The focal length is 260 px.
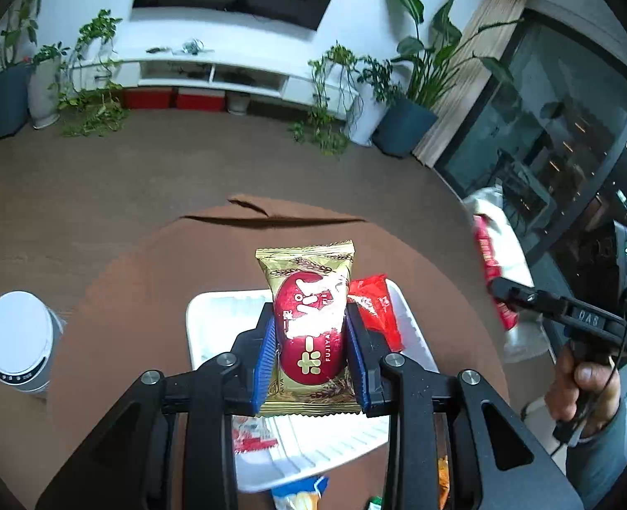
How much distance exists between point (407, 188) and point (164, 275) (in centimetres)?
199.3

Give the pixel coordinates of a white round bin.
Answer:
[17, 341]

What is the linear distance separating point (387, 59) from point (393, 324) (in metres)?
2.35

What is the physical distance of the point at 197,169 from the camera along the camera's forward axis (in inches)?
46.85

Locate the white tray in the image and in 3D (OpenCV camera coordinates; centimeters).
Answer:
[206,333], at (-12.2, 9.0, 26.3)

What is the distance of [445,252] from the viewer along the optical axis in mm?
1608

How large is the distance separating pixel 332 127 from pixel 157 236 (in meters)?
1.89

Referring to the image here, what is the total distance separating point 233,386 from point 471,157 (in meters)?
3.21

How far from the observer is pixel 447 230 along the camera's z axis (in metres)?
1.81

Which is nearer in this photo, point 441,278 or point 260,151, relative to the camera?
point 441,278

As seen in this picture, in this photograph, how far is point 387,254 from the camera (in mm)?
515

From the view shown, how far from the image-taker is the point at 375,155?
6.892 feet

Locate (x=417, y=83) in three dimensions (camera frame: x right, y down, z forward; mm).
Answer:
(938, -1514, 1746)

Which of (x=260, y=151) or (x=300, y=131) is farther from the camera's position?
(x=300, y=131)

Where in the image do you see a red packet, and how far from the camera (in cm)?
(374, 312), 33.1 cm

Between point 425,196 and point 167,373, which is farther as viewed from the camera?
point 425,196

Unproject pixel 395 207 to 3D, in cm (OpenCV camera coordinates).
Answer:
(56.6, -32.6, 167.7)

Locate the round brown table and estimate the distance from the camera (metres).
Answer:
(123, 312), 0.252 metres

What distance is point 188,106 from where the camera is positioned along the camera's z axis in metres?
1.50

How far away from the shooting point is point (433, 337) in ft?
1.39

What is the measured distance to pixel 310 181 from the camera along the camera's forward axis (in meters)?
1.47
